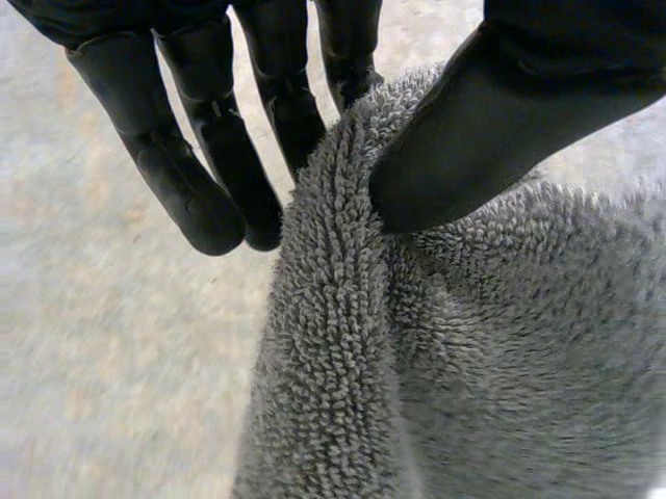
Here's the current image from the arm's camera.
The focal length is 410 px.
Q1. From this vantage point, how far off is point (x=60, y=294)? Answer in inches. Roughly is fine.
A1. 21 inches

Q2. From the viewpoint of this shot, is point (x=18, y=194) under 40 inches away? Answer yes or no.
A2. yes

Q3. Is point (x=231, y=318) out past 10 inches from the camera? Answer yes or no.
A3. yes

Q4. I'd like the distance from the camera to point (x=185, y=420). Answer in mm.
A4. 570 millimetres

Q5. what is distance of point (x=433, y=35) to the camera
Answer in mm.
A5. 706 millimetres

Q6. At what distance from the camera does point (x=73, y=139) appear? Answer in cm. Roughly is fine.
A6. 57 centimetres

